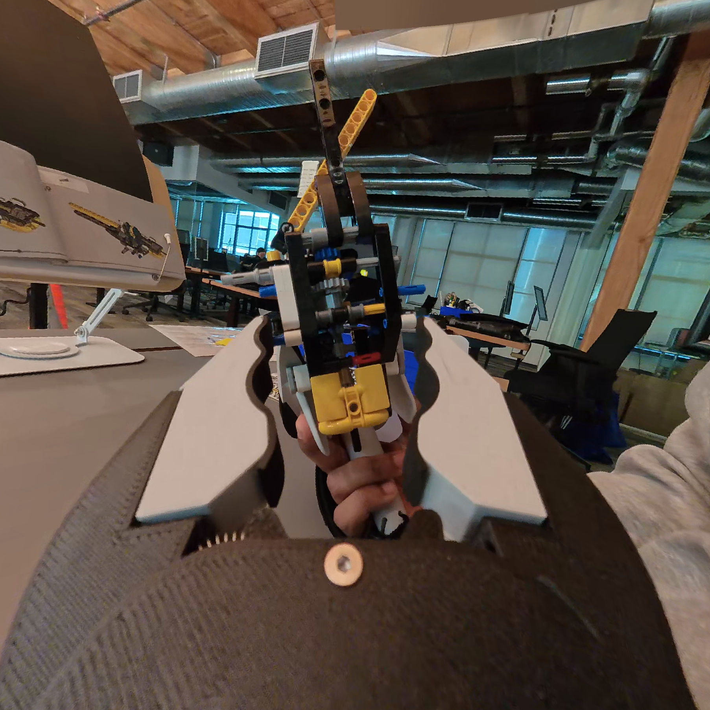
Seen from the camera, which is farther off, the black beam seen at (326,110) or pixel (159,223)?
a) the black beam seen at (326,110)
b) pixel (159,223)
b

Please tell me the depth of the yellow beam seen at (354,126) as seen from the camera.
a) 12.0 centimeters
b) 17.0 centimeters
b

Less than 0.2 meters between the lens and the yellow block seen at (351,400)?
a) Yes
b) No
a

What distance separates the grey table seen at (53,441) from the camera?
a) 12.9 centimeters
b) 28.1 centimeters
b

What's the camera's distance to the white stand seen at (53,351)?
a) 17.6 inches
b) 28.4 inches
a

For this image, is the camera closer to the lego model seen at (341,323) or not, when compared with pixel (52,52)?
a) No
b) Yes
b

